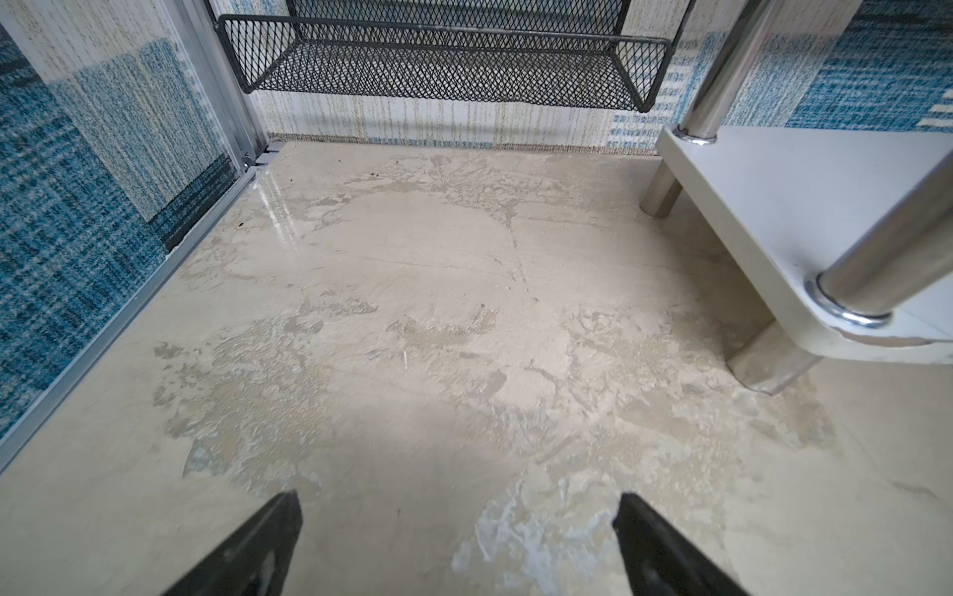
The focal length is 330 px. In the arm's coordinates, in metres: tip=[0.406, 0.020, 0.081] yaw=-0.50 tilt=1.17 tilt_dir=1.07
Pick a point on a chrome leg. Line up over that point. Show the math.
Chrome leg: at (769, 361)
Spot straight below the gripper: (455, 522)
Offset right in the image ~ 0.168 m
Offset up in the image ~ 0.063 m
Image right, in the arm's axes = (cos(yaw), sin(yaw)) = (cos(-0.50), sin(-0.50)) = (0.878, -0.479)
Image up, in the arm's axes = (-sin(yaw), cos(yaw)) = (0.479, 0.878)
Move = offset right * image right + offset up * image up = 0.168 * (0.878, -0.479) + 0.063 * (0.479, 0.878) = (0.178, -0.025) m
Target = tip + move = (0.406, 0.020) + (0.178, -0.025) = (0.584, -0.005) m
Distance to move = sqrt(0.178**2 + (-0.025)**2) = 0.180 m
Lined up before moving (within 0.02 m)? 0.180 >= 0.02, so no
